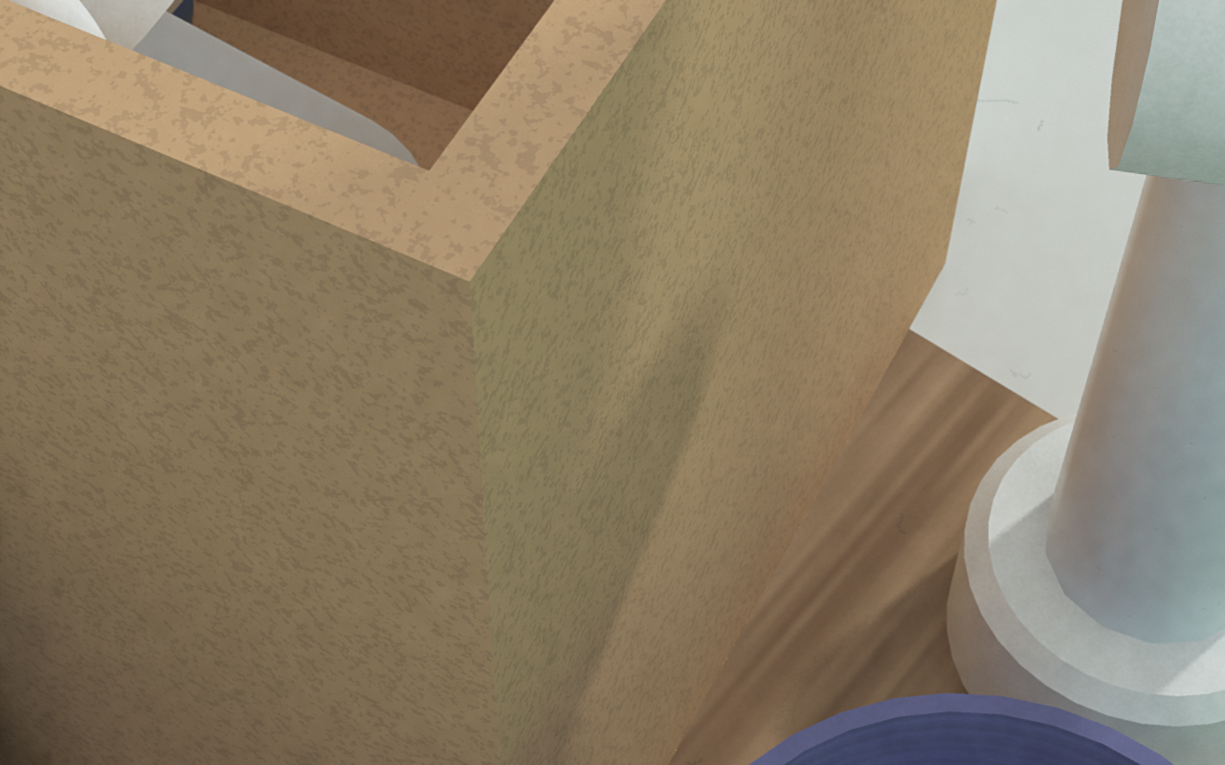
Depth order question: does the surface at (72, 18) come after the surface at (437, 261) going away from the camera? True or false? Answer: True.
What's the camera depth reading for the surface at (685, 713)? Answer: Roughly 46.1 cm.
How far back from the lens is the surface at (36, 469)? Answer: Roughly 34.4 cm.
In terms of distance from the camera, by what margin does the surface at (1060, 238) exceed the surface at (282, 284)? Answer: Roughly 27.0 cm.
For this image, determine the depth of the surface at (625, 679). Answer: Roughly 39.9 cm.
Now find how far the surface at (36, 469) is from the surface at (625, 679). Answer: Roughly 10.7 cm.
